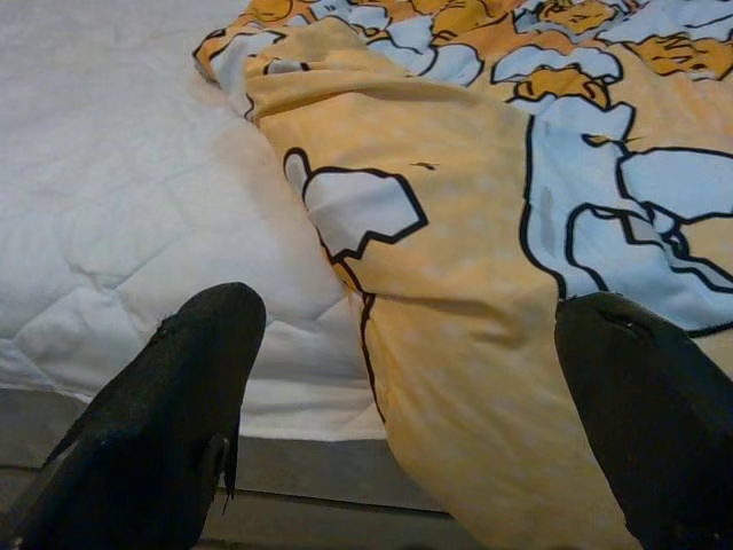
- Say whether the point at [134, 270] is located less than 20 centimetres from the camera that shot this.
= Nope.
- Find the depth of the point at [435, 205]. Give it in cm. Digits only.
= 31.3
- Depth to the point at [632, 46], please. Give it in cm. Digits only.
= 54.9
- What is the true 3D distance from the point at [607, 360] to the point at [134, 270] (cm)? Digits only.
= 40.4
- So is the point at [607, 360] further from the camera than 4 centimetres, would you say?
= Yep.
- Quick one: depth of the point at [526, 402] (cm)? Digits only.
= 29.4
